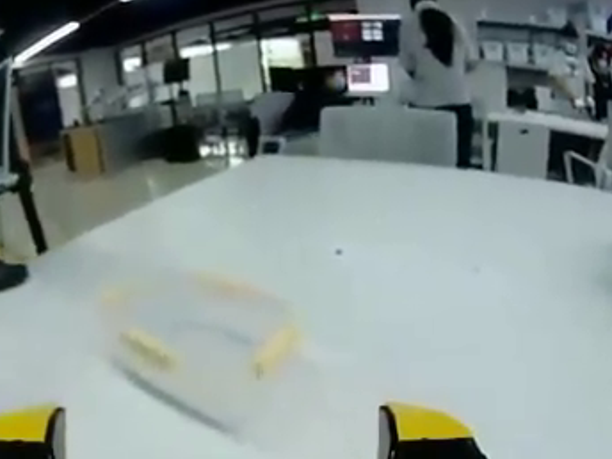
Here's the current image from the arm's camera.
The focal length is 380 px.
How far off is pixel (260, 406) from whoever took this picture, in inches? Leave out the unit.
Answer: 11.8
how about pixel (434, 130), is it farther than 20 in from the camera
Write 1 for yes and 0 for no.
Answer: 1
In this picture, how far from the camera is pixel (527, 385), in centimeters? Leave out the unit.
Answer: 29.7
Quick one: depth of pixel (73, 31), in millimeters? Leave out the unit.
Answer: 4316
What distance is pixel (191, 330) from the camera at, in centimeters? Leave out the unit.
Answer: 39.7
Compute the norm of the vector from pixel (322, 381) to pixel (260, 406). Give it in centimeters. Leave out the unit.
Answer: 6.3
